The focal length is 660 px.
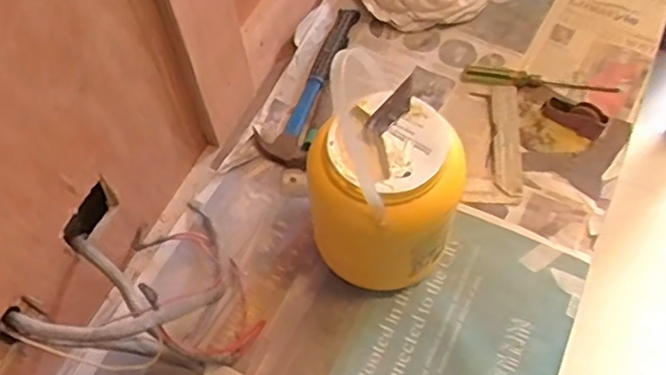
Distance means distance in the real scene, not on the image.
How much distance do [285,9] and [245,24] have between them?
9.4cm

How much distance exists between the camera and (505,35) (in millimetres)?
898

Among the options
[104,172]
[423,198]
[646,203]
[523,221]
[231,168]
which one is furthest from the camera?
[646,203]

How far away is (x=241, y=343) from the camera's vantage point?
29.11 inches

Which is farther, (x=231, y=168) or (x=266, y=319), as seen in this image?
(x=231, y=168)

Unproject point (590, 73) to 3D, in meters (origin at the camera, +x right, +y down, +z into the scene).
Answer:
(0.326, -0.145, 0.843)

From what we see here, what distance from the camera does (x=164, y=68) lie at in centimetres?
73.3

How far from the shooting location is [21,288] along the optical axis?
2.135ft

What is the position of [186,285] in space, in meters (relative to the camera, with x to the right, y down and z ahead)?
(-0.173, 0.115, 0.785)

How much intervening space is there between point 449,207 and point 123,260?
0.405 meters

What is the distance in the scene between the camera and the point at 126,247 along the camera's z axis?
79.5 centimetres

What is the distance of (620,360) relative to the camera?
132.5cm

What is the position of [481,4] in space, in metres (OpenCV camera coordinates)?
(0.201, -0.249, 0.902)

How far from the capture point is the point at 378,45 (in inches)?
36.28

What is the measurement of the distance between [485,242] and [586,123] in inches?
7.43

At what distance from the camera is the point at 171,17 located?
69.6cm

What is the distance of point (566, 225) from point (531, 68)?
0.702 feet

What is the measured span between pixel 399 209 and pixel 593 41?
0.425 meters

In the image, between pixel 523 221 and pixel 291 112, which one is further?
pixel 291 112

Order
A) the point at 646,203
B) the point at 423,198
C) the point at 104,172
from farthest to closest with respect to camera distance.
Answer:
the point at 646,203 > the point at 104,172 > the point at 423,198

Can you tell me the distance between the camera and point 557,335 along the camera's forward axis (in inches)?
27.61

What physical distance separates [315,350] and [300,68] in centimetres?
40.6

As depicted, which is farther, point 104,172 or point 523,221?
point 523,221
